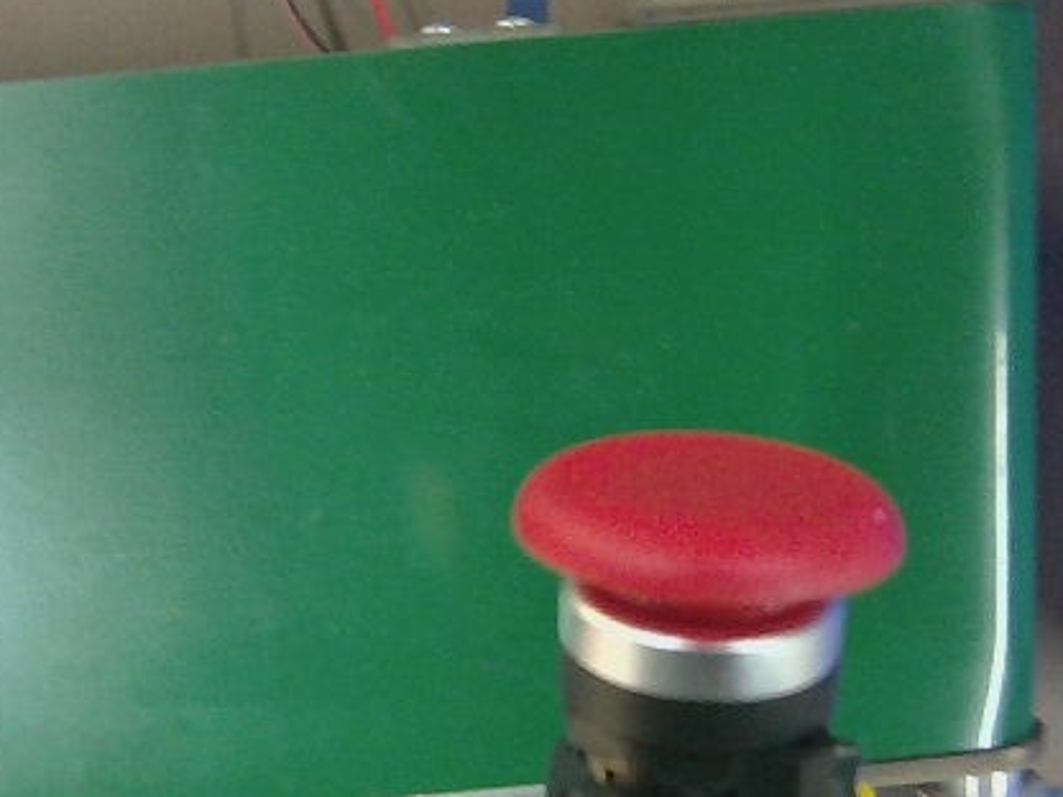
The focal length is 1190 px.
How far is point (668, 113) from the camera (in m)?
0.22
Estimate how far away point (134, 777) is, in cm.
24.5
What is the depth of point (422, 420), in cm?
23.4
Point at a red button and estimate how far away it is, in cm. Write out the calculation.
Location: (691, 532)
Edge pixels: (517, 533), (903, 533)
Apparent span = 903 − 517 = 386 px
Physical span ≈ 4.1 cm
Distance from the camera = focal length × physical span / apparent span = 1190 × 4.1 / 386 = 12.6 cm
